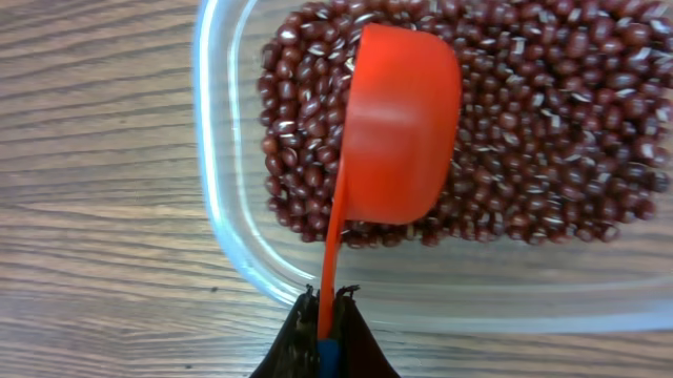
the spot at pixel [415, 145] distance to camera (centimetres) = 10
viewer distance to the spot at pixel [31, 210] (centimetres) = 19
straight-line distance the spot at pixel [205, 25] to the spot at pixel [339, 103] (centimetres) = 9
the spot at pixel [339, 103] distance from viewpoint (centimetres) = 12
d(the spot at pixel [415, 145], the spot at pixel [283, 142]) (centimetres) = 5
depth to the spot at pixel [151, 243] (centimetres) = 19
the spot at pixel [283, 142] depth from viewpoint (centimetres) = 12
